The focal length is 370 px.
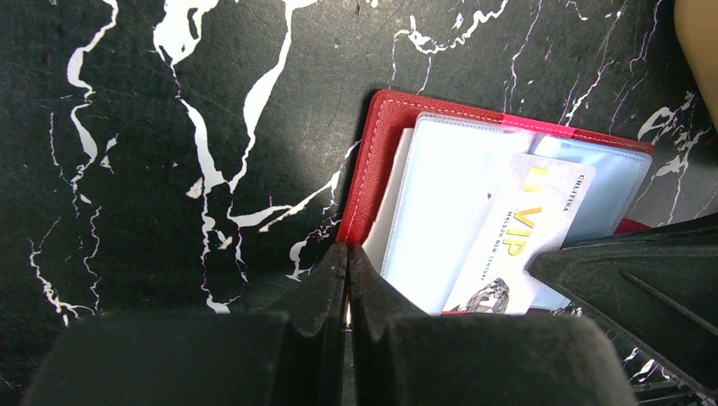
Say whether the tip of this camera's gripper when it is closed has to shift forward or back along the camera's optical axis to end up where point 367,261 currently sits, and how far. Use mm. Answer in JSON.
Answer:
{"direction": "back", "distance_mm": 29}

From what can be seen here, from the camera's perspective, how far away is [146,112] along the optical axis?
0.350 feet

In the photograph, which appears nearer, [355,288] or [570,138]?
[355,288]

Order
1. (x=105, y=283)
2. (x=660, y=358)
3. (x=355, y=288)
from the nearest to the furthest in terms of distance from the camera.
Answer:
(x=355, y=288), (x=105, y=283), (x=660, y=358)

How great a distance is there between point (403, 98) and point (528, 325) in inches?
4.25

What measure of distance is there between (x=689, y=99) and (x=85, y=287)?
0.917 ft

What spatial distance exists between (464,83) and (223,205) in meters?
0.10

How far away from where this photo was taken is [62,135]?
4.03 inches

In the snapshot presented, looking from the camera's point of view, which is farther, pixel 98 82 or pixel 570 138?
pixel 570 138

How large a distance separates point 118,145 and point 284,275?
7.5cm

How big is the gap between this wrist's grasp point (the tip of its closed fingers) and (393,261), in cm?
2.0

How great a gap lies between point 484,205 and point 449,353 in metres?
0.13

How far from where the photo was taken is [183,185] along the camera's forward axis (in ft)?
0.39

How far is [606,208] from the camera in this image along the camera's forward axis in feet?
0.59

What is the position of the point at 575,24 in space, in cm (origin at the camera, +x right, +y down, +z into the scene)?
(8.7, -7.1, 14.1)

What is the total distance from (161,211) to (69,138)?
33 mm

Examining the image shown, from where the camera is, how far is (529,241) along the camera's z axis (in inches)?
6.82

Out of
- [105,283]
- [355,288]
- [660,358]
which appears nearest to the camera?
[355,288]

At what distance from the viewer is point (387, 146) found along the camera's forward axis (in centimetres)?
13.4

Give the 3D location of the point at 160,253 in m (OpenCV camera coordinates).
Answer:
(-0.067, 0.016, 0.127)

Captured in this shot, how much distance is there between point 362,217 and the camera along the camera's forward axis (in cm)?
14.4

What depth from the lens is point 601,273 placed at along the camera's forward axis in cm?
16.2

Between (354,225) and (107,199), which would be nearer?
(107,199)

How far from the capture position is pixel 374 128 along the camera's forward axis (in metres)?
0.13

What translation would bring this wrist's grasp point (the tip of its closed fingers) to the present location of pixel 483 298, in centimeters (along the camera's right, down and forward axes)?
(6.8, 2.8, 3.3)

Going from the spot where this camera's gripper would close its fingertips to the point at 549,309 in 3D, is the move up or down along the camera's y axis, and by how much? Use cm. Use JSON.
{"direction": "down", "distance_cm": 4.0}

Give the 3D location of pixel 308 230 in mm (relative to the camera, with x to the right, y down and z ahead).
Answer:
(-17, 9, 143)
